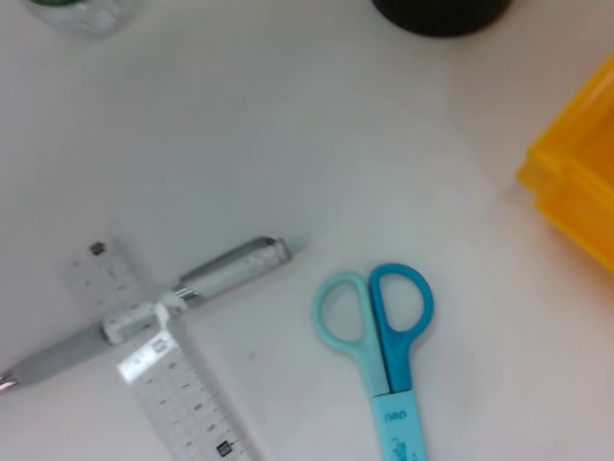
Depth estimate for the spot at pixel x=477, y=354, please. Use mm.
249 mm
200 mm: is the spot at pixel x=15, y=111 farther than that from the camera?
yes
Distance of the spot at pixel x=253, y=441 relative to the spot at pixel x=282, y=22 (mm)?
202 mm
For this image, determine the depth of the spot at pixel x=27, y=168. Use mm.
276 mm
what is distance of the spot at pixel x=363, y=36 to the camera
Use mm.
295 mm
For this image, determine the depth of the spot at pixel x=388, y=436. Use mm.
238 mm
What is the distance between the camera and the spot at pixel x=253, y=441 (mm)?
240 mm
